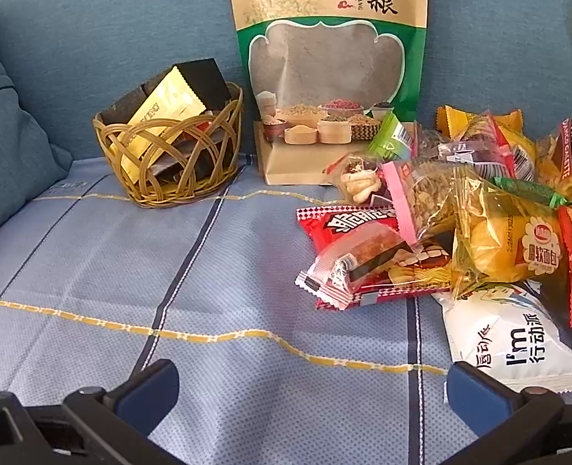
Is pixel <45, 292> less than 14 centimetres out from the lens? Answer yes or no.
No
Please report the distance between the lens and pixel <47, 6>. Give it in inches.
16.1 inches
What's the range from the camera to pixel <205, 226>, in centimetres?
32.3 centimetres
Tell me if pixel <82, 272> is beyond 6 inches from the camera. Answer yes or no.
Yes
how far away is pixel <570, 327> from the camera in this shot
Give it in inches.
8.1 inches
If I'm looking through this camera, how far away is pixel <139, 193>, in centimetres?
35.6 centimetres
